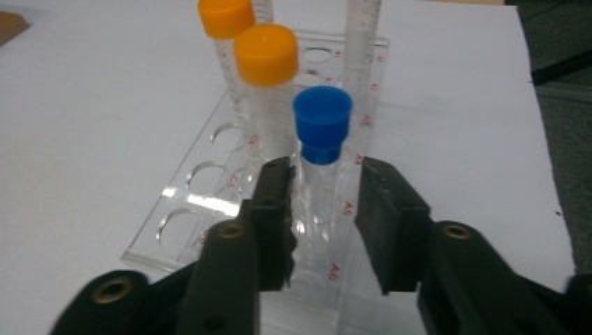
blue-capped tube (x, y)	321,148
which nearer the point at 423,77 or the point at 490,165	the point at 490,165
